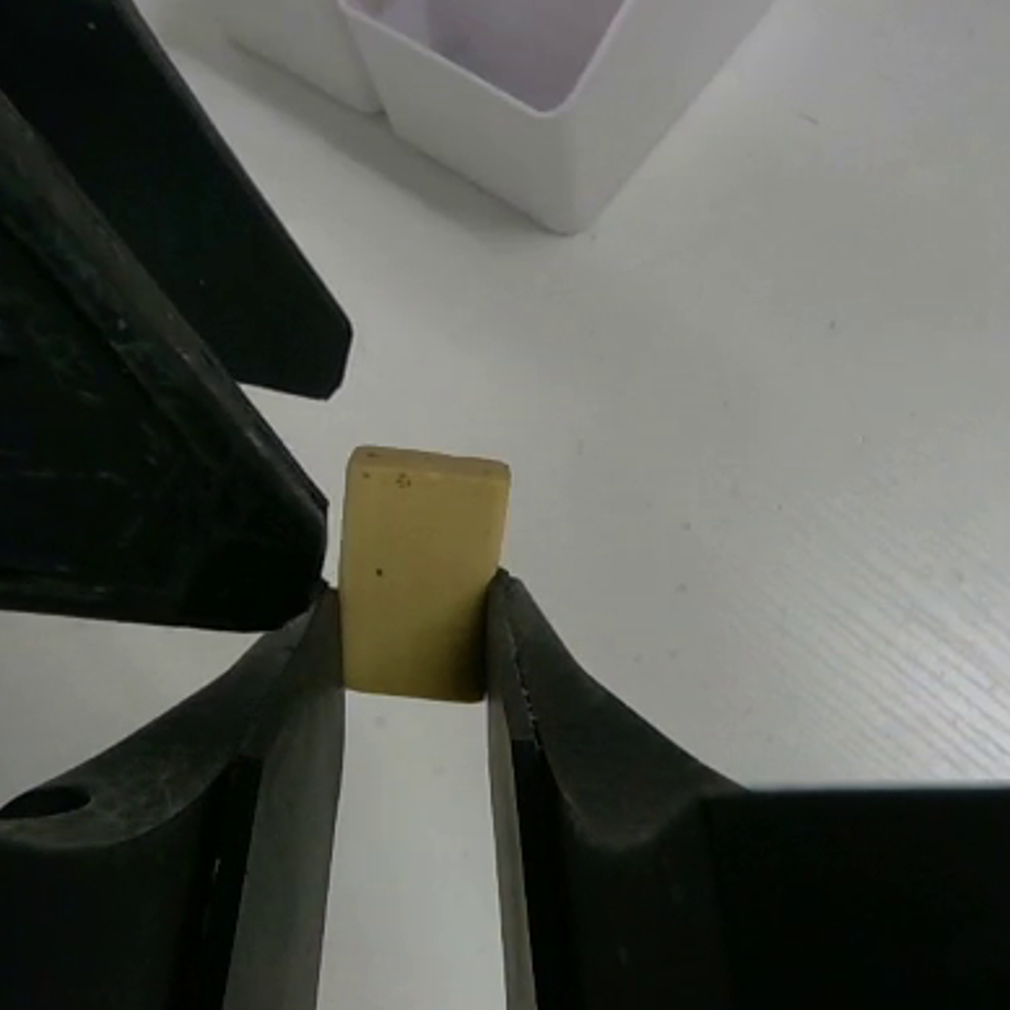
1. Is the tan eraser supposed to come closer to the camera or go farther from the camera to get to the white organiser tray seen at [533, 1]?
farther
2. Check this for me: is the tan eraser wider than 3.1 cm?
no
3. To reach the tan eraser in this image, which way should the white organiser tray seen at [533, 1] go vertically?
down
